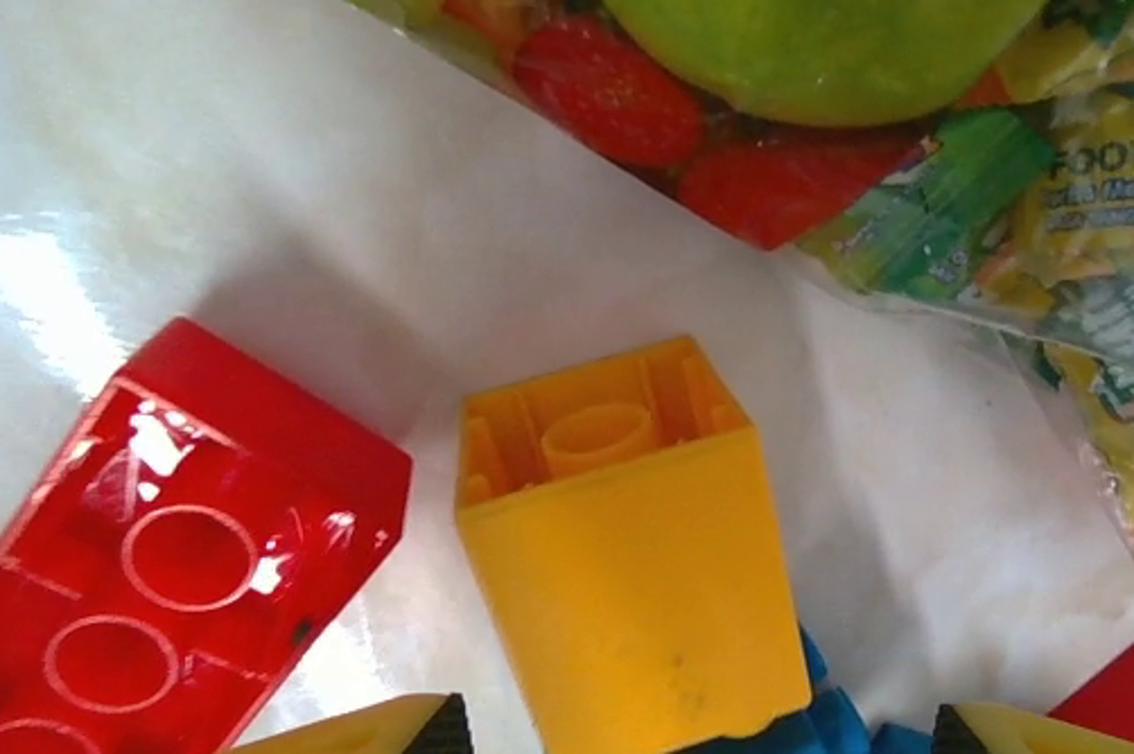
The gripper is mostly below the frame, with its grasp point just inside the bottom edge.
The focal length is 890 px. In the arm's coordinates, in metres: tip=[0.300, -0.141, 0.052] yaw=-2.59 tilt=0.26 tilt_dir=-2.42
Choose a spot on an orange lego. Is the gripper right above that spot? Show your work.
Orange lego: at (615, 506)
Spot straight below the gripper: (684, 694)
Gap right in the picture ≈ -0.007 m
Gap up in the picture ≈ 0.024 m
Picture right, in the arm's axes = (cos(yaw), sin(yaw)) = (cos(-2.59), sin(-2.59)) = (-0.852, -0.524)
Picture up, in the arm's axes = (-sin(yaw), cos(yaw)) = (0.524, -0.852)
Move = gap right × picture right + gap up × picture up = -0.007 × (-0.852, -0.524) + 0.024 × (0.524, -0.852) = (0.019, -0.017) m
New position = tip + move = (0.300, -0.141) + (0.019, -0.017) = (0.319, -0.158) m
Length of the move = √(0.019² + (-0.017)²) = 0.025 m
Lined up (within 0.02 m)? 0.025 ≥ 0.02, so no
